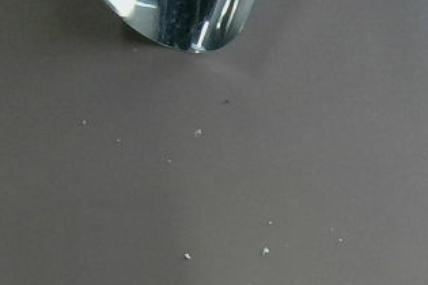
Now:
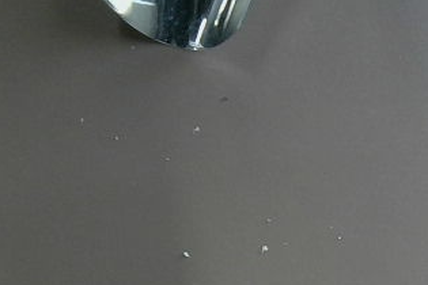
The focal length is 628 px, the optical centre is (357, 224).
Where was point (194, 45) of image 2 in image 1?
[196, 48]
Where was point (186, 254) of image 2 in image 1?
[188, 256]
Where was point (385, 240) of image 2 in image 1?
[385, 243]
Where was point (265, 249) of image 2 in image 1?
[266, 250]
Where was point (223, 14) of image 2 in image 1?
[225, 17]
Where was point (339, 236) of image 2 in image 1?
[339, 238]
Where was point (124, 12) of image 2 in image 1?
[126, 15]
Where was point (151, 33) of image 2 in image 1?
[153, 35]
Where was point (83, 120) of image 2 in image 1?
[85, 122]
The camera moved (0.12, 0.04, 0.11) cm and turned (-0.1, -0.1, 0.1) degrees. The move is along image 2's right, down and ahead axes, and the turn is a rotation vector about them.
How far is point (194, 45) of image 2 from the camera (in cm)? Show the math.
In image 1: (196, 48)
Lens distortion: small
Corrected for the turn = (196, 48) rotated by (0.1, 0.1, -0.1) degrees = (197, 47)
Disparity in x = 197 − 194 = 3 px, too small to triangulate
Estimated depth ≈ 29.8 cm
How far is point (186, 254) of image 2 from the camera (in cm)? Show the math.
In image 1: (188, 256)
Lens distortion: small
Corrected for the turn = (188, 256) rotated by (0.1, 0.1, -0.1) degrees = (189, 255)
Disparity in x = 189 − 186 = 3 px, too small to triangulate
Estimated depth ≈ 31.5 cm
